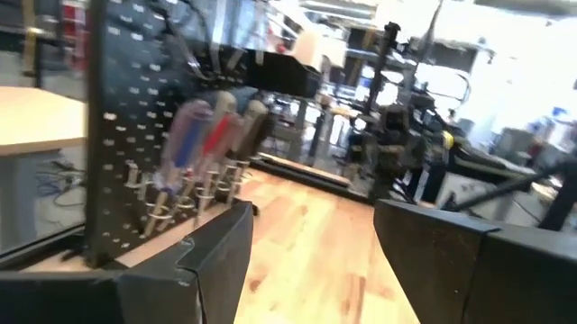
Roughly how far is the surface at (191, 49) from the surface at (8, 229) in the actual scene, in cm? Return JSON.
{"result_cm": 110.6}
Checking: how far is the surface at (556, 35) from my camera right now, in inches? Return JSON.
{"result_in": 123.8}
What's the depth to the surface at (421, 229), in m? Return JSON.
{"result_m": 0.080}
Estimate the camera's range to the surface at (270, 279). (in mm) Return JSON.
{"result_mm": 378}
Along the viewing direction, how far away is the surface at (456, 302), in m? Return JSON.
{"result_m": 0.065}
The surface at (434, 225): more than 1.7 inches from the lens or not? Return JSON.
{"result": true}
